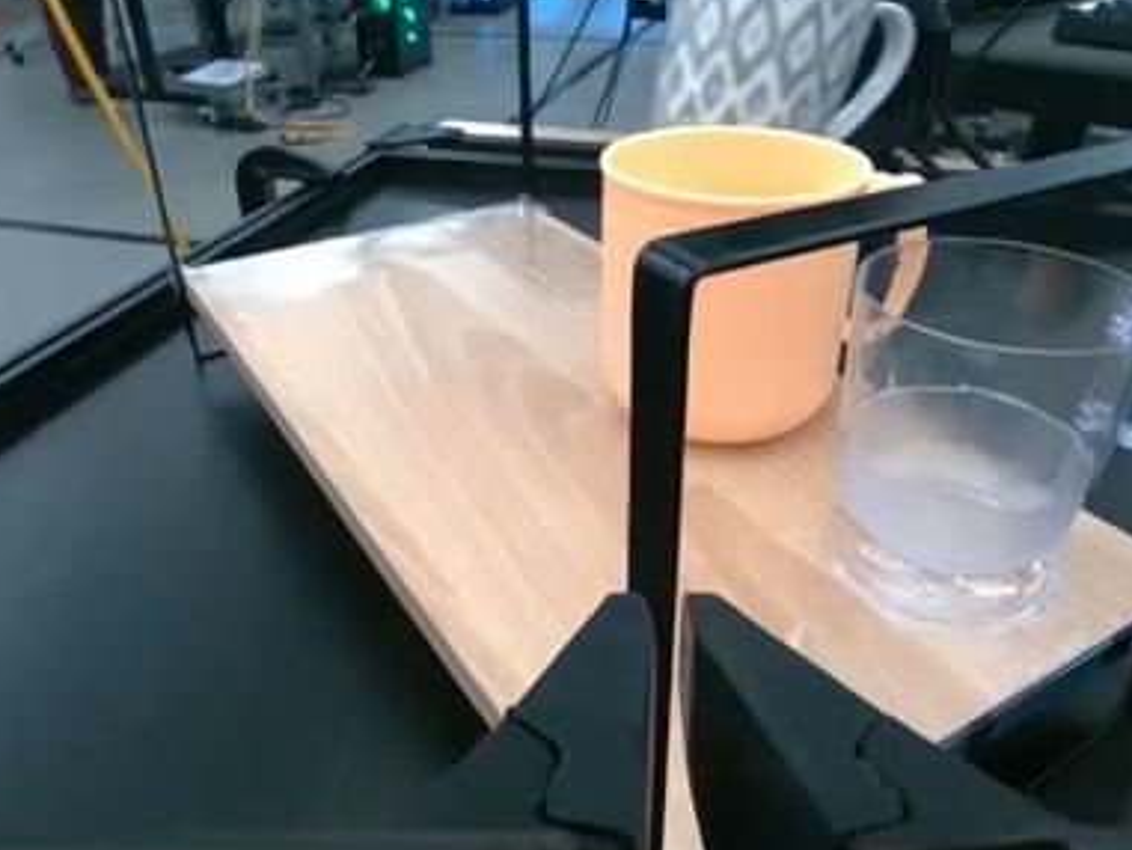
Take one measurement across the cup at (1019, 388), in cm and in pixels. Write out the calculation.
Real span: about 10.4 cm
Endpoints: (987, 618), (1040, 247)
Span in pixels = sqrt((1040 - 987)^2 + (618 - 247)^2) = 375 px
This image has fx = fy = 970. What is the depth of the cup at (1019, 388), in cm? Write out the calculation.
Depth = focal length * real span / span in pixels = 970 * 10.4 / 375 = 26.9 cm
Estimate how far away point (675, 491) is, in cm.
13.6
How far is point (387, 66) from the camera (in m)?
5.165
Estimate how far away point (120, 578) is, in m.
0.367
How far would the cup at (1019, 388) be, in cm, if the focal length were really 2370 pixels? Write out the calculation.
Depth = focal length * real span / span in pixels = 2370 * 10.4 / 375 = 65.7 cm
